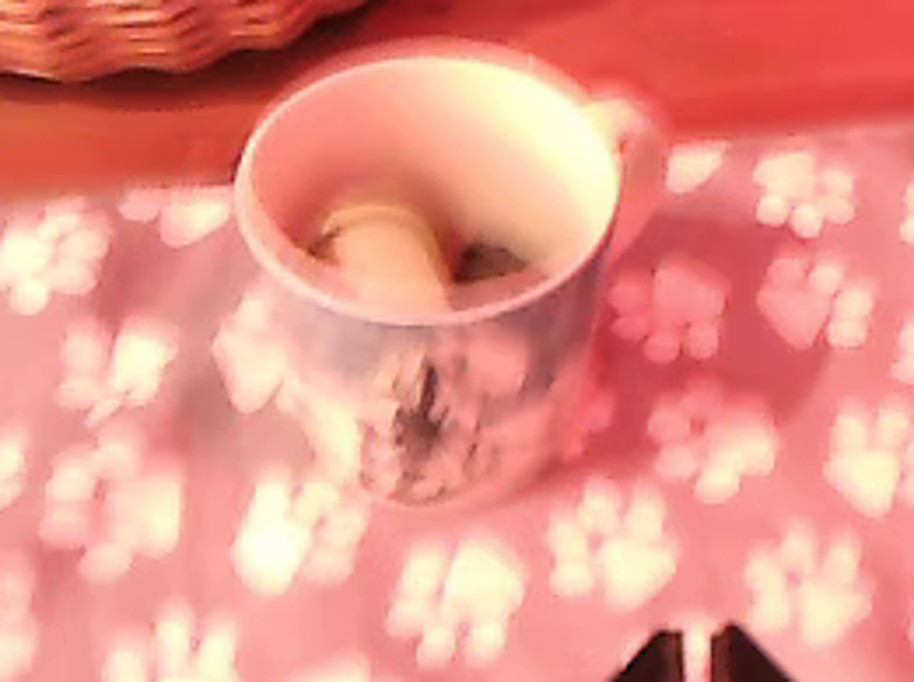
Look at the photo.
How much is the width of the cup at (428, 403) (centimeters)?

8.2 cm

